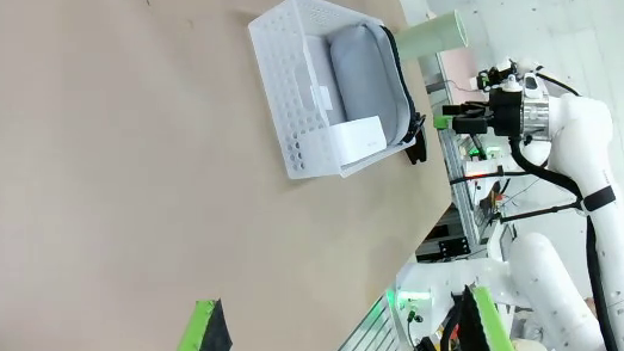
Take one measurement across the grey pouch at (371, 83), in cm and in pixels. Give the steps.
True span ≈ 18.6 cm
Endpoints: (351, 27), (394, 143)
Apparent span = √((394 - 351)² + (143 - 27)²) = 124 px
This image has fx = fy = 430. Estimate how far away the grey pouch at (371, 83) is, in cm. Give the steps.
Distance from the camera = focal length × true span / apparent span = 430 × 18.6 / 124 = 64.5 cm
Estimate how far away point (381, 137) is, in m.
0.582
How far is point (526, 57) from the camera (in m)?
2.589
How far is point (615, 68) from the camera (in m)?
2.291
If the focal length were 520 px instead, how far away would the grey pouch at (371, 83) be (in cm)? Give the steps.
Distance from the camera = focal length × true span / apparent span = 520 × 18.6 / 124 = 78.0 cm
